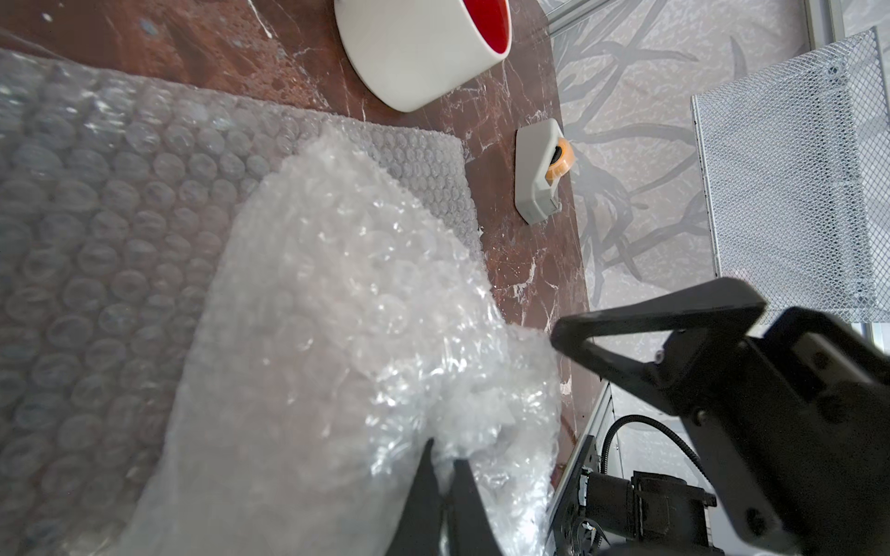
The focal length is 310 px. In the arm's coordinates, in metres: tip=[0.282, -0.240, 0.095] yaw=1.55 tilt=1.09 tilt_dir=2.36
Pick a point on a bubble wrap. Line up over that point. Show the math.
Bubble wrap: pixel (134, 161)
Where the gripper would land: (442, 451)
Gap right in the picture ≈ -0.071 m
Gap up in the picture ≈ 0.092 m
Picture right, in the arm's axes = (cos(yaw), sin(yaw)) = (cos(1.55), sin(1.55)) = (0.021, 1.000)
Picture up, in the arm's axes = (-sin(yaw), cos(yaw)) = (-1.000, 0.021)
Move = gap right * picture right + gap up * picture up = -0.071 * (0.021, 1.000) + 0.092 * (-1.000, 0.021) = (-0.093, -0.069) m
Goal = tip + move = (0.282, -0.240) + (-0.093, -0.069) = (0.189, -0.309) m
Distance to move = sqrt((-0.093)^2 + (-0.069)^2) = 0.116 m
Lined up before moving (within 0.02 m)? 0.116 >= 0.02, so no
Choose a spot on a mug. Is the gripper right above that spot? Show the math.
Mug: pixel (418, 47)
Where the gripper would land: (442, 451)
Gap right in the picture ≈ 0.022 m (as if seen from straight overhead; perspective puts the point's pixel left of the landing spot)
Gap up in the picture ≈ 0.185 m
Picture right, in the arm's axes = (cos(yaw), sin(yaw)) = (cos(1.55), sin(1.55)) = (0.021, 1.000)
Picture up, in the arm's axes = (-sin(yaw), cos(yaw)) = (-1.000, 0.021)
Move = gap right * picture right + gap up * picture up = 0.022 * (0.021, 1.000) + 0.185 * (-1.000, 0.021) = (-0.185, 0.026) m
Goal = tip + move = (0.282, -0.240) + (-0.185, 0.026) = (0.097, -0.214) m
Distance to move = sqrt((-0.185)^2 + 0.026^2) = 0.187 m
Lined up (within 0.02 m)? 0.187 >= 0.02, so no
